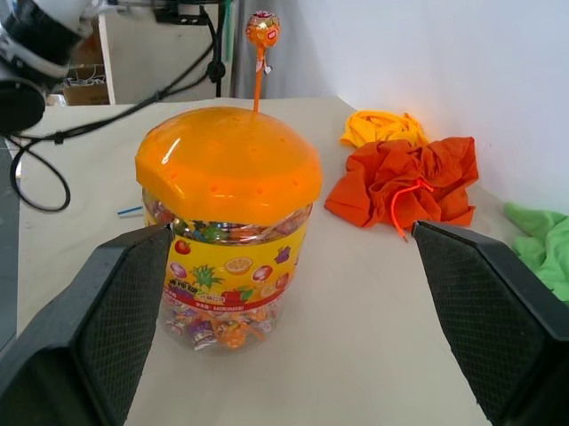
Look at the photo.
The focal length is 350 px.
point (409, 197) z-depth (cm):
56.5
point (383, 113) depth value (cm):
80.3
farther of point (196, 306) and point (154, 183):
point (196, 306)
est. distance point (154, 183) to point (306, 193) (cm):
10.5
